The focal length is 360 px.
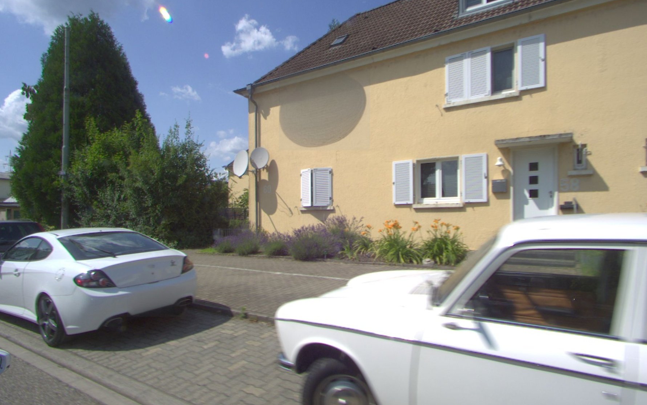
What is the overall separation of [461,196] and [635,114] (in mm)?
4221

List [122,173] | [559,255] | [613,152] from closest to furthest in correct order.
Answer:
[559,255]
[613,152]
[122,173]

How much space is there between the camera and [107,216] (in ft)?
55.0

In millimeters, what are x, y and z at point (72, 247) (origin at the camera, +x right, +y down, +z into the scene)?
(-3051, 522, 4336)

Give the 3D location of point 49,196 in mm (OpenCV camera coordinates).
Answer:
(-13946, -273, 18250)

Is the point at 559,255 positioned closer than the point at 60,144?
Yes

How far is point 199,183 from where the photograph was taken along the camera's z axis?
51.2 ft

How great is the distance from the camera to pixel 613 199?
8439 millimetres

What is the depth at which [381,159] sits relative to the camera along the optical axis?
1176cm

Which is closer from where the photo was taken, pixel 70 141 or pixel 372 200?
pixel 372 200

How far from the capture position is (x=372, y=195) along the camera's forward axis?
39.0 ft

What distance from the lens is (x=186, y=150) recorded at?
51.4 ft

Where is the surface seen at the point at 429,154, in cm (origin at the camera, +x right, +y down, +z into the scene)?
(324, -141, 1087)

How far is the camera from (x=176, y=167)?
50.0 feet

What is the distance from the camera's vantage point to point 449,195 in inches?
424

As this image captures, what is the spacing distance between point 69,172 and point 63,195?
2.38m

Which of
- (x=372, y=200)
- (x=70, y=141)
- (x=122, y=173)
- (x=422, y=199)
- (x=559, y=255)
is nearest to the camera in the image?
(x=559, y=255)

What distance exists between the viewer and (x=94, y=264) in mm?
4090

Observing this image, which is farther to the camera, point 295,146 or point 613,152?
point 295,146

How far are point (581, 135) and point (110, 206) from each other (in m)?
18.3

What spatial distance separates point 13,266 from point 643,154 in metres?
12.2

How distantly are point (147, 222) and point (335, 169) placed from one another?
325 inches

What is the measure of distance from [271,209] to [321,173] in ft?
9.18
